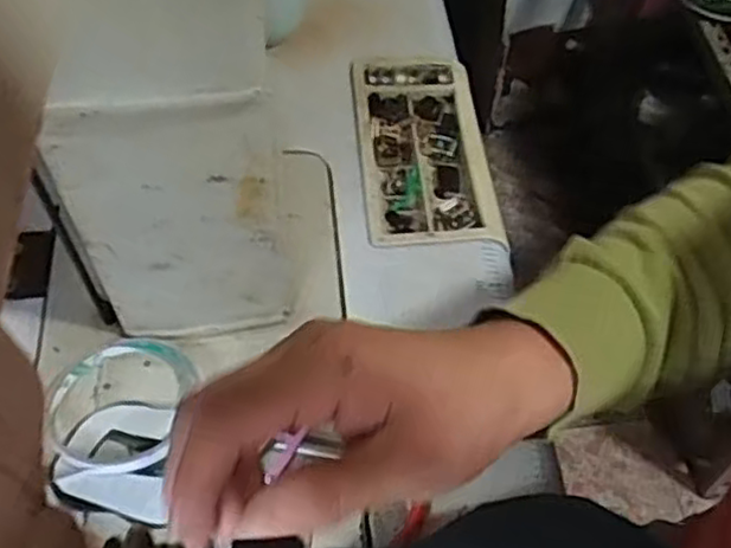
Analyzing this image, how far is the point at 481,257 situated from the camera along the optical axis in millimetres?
541

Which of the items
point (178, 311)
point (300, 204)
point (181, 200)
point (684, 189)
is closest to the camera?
point (684, 189)

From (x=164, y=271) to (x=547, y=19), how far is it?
1172 mm

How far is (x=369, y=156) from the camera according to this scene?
601 millimetres

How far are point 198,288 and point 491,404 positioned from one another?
249 mm

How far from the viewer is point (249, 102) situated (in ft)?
1.16

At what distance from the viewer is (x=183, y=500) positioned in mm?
241

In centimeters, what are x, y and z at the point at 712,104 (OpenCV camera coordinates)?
(54.0, -26.3, 121.0)

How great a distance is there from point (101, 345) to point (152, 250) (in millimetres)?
96

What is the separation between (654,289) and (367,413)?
137 mm

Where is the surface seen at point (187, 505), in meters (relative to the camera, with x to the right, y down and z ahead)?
(-0.051, 0.067, 0.241)

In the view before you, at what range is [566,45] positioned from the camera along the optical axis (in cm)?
149.3

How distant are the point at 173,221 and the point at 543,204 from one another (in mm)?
1199

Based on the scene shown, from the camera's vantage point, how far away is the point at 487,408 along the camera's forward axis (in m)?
0.26

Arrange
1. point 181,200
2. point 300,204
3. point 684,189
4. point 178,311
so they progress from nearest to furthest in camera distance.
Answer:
point 684,189 < point 181,200 < point 178,311 < point 300,204

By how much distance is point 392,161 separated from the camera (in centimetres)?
60.4

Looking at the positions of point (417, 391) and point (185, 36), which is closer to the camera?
point (417, 391)

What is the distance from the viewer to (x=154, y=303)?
471 mm

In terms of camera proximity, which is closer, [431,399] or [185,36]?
[431,399]

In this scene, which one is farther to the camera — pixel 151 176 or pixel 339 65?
pixel 339 65

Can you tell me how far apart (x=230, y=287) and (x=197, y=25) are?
0.597 ft

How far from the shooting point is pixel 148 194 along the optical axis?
0.39 metres

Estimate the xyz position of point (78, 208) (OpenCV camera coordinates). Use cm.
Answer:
(-13.7, -3.1, 39.6)
